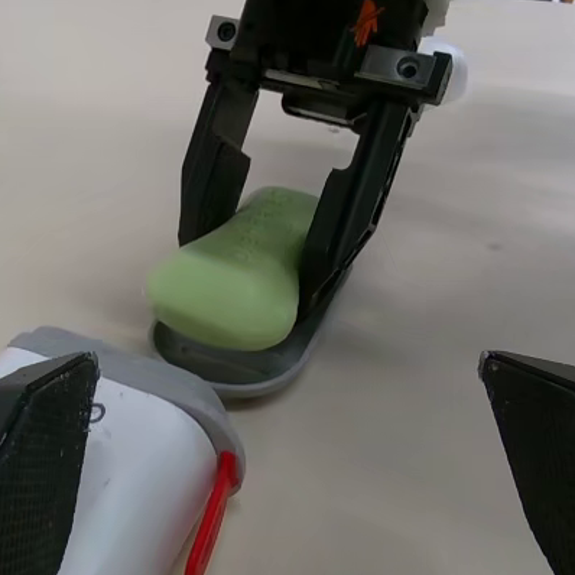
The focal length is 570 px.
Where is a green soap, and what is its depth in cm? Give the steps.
Position in the image: (228, 267)
Edge pixels: (174, 253), (296, 275)
Span in the image = √((296 − 174)² + (275 − 253)²) = 124 px
Actual span ≈ 3.8 cm
Distance from the camera = focal length × actual span ÷ span in the image = 570 × 3.8 ÷ 124 = 17.5 cm
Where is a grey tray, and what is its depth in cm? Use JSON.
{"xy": [226, 374], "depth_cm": 17.3}
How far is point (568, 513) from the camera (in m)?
0.077
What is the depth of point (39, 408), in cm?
7.5
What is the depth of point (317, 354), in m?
0.183
